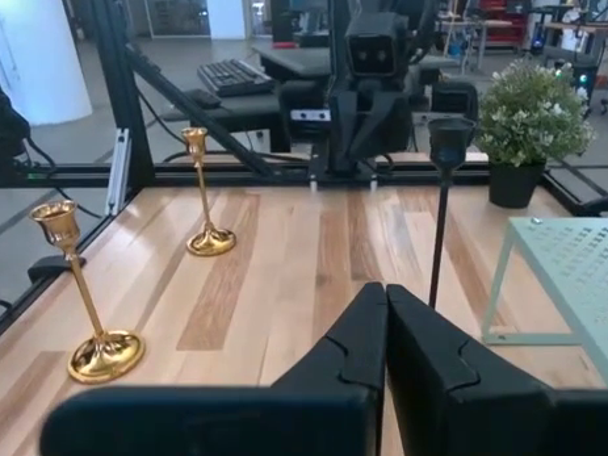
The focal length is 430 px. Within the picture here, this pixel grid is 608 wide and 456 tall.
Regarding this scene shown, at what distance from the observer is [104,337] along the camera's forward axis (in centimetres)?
42.0

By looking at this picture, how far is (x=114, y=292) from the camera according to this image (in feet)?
1.67

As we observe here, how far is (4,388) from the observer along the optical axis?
393 mm

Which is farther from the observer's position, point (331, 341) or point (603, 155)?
point (603, 155)

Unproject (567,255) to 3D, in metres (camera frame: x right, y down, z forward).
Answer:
(0.193, 0.020, 0.294)

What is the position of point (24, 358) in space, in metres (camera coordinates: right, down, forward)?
(-0.260, 0.122, 0.424)

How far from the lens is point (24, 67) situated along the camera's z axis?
3.53 meters

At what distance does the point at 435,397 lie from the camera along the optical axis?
6.3 centimetres

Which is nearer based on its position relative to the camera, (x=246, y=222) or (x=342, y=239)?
(x=342, y=239)

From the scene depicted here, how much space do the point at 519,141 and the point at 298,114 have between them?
318 mm

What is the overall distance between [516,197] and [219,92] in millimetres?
753

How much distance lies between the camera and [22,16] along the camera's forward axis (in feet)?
11.14

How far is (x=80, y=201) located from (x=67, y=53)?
3481 millimetres

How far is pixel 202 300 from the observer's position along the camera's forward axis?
0.49m

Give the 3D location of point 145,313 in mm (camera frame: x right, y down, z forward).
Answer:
(-168, 91, 473)

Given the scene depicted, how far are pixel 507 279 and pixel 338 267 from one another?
0.672ft

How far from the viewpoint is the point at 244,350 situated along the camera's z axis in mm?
416

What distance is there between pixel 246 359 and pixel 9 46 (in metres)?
4.04

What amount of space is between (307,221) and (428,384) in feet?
1.90

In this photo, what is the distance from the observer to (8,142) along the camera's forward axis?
761 millimetres

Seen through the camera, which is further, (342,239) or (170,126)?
(170,126)

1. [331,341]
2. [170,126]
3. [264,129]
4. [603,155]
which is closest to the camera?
[331,341]

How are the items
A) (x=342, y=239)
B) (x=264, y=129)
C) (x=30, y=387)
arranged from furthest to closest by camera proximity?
1. (x=264, y=129)
2. (x=342, y=239)
3. (x=30, y=387)
